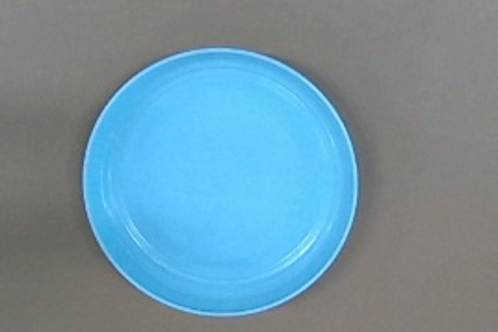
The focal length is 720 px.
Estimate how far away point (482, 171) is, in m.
0.542
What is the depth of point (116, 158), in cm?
53.3
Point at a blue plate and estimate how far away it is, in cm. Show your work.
Position in the image: (218, 178)
Endpoints: (82, 181), (357, 181)
Size in the image = 357 - 82 = 275 px
Real size ~ 19.9 cm
Depth = focal length * real size / size in the image = 720 * 19.9 / 275 = 52.1 cm
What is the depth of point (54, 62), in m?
0.531
